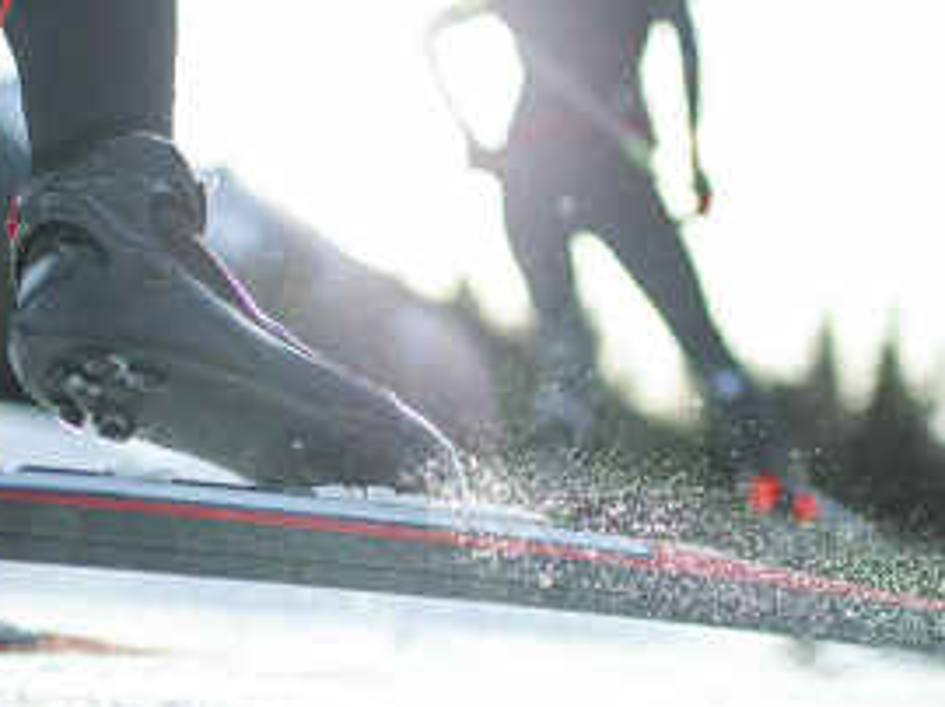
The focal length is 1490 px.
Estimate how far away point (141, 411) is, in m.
0.784
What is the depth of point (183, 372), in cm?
78.3
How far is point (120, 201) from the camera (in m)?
0.795
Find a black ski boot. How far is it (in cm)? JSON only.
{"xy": [187, 337], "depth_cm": 78.4}
